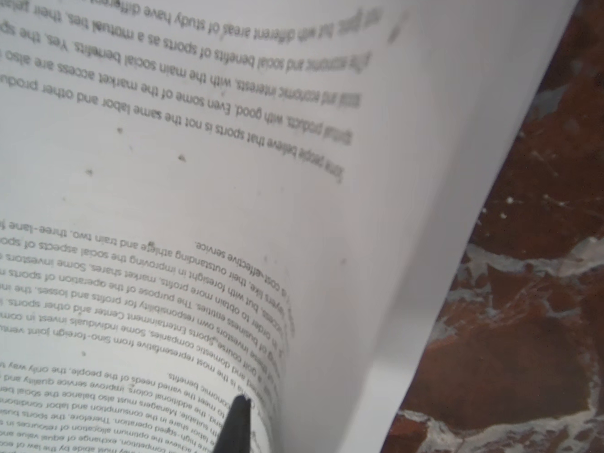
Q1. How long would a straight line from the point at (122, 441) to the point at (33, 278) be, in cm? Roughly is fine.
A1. 8 centimetres

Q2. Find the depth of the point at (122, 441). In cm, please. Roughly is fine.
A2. 12 centimetres

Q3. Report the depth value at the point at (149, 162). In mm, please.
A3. 94 millimetres

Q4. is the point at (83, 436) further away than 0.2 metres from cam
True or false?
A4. false

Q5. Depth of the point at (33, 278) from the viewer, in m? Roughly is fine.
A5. 0.10 metres

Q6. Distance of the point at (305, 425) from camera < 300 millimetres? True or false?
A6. true

